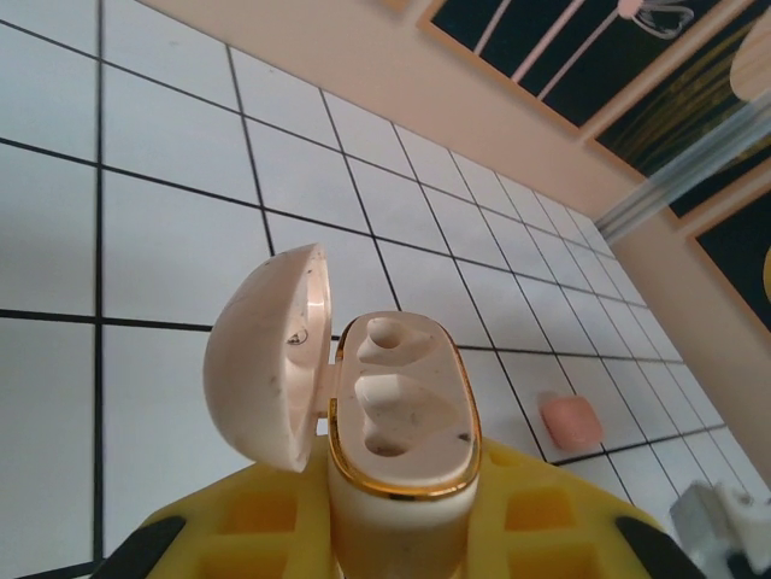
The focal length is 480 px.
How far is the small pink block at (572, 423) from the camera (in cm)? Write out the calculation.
Real span: about 4.4 cm
Opposite edges: (559, 397), (585, 448)
Span in pixels = sqrt((585 - 559)^2 + (448 - 397)^2) = 57 px
Depth = focal length * real span / span in pixels = 480 * 4.4 / 57 = 37.1 cm
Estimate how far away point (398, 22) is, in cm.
45.6
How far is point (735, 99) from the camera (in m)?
0.714
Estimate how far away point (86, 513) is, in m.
0.171
